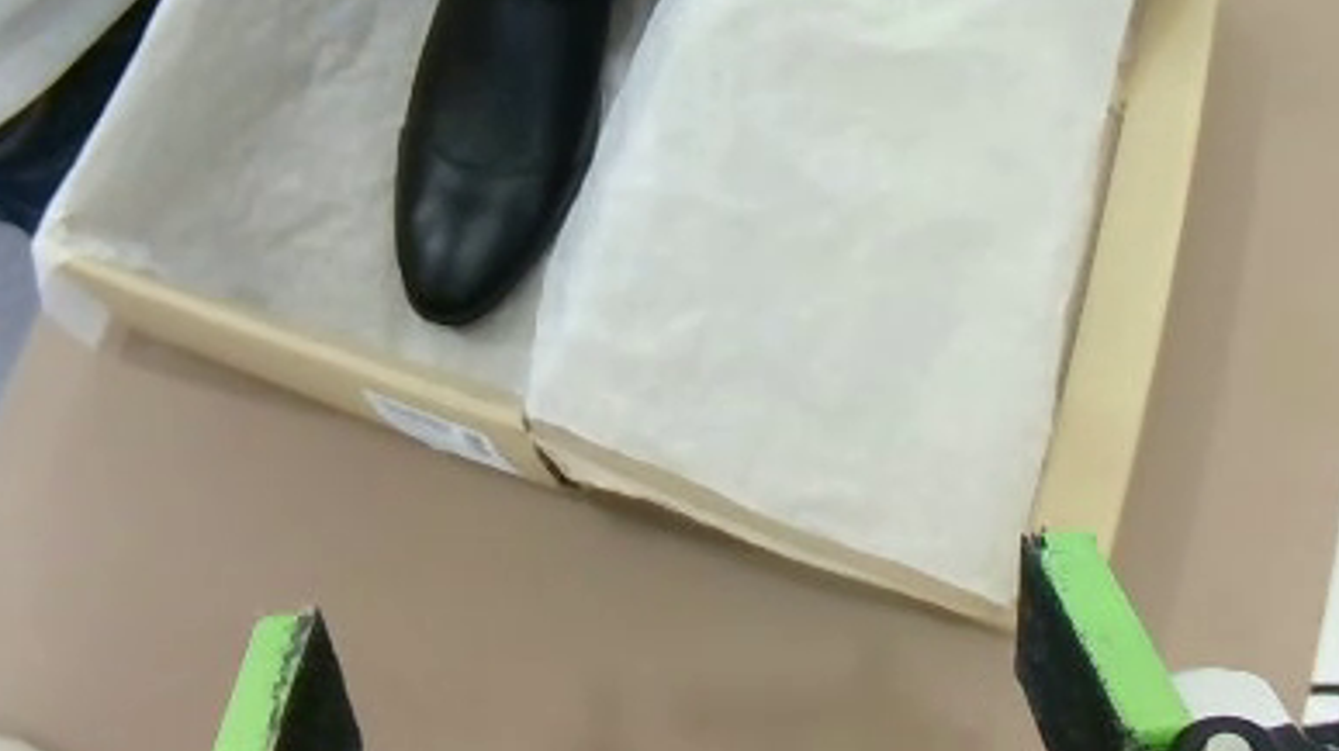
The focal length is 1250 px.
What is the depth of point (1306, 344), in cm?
49.2
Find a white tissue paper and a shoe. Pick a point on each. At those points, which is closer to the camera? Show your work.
White tissue paper: at (804, 309), depth: about 41.8 cm
Shoe: at (503, 102), depth: about 48.7 cm
Compare the depths: 41.8 < 48.7
Answer: white tissue paper
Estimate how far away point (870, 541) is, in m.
0.408
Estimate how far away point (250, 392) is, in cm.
52.4
